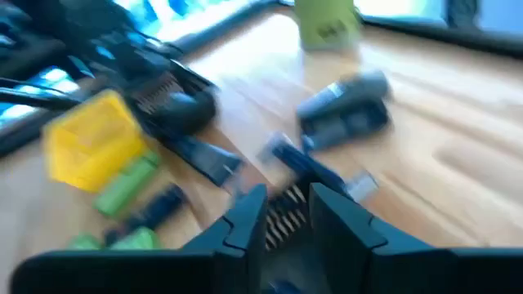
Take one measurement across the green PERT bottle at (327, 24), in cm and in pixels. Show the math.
True size ≈ 9.9 cm
Edge pixels: (299, 24), (359, 24)
Size in the image = 359 - 299 = 60 px
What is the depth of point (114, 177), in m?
0.354
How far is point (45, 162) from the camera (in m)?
0.449
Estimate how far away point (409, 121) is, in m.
0.293
